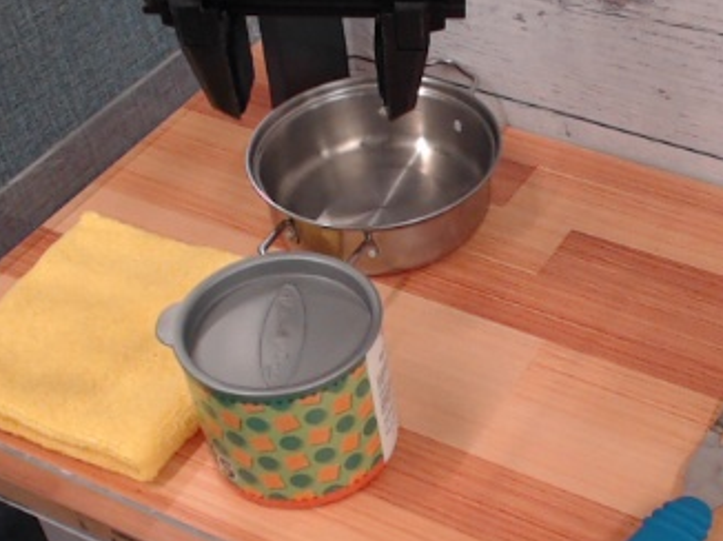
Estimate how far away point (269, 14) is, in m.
0.430
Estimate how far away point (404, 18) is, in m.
0.421
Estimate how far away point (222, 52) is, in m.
0.430
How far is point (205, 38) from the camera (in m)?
0.425
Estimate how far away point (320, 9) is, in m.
0.429
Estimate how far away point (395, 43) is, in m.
0.429
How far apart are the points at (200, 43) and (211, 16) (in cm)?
1.2
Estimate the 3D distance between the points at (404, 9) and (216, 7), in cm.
5.8
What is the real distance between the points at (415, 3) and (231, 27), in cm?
6.8
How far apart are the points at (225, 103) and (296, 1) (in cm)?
4.7
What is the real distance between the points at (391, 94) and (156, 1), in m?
0.079
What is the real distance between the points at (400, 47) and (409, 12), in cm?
1.5
